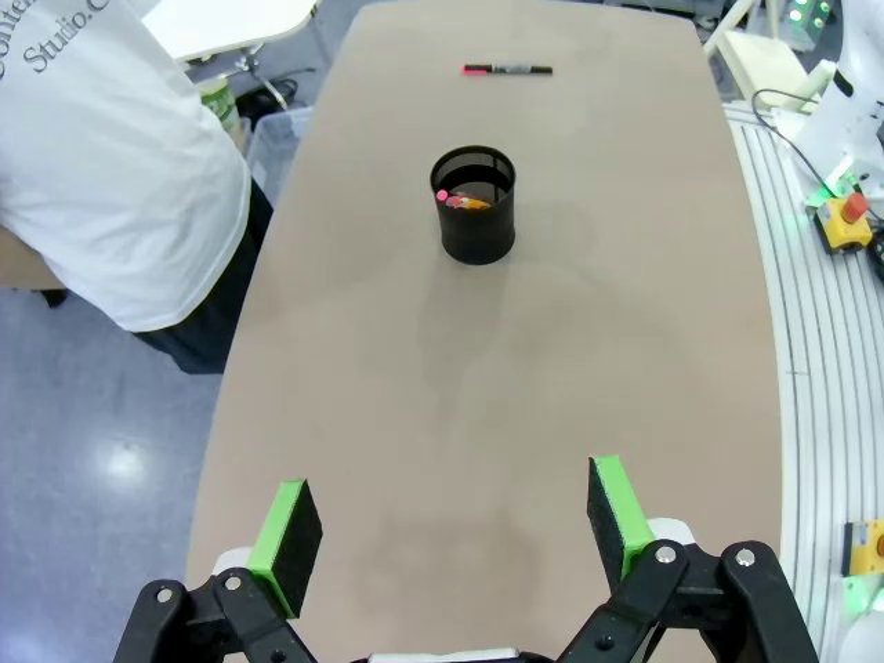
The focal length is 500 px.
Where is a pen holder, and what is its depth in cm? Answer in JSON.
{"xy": [477, 173], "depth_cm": 50.7}
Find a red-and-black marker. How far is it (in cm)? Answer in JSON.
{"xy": [474, 69], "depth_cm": 65.4}
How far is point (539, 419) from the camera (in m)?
0.47
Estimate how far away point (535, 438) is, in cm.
46.4
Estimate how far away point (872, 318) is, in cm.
59.6
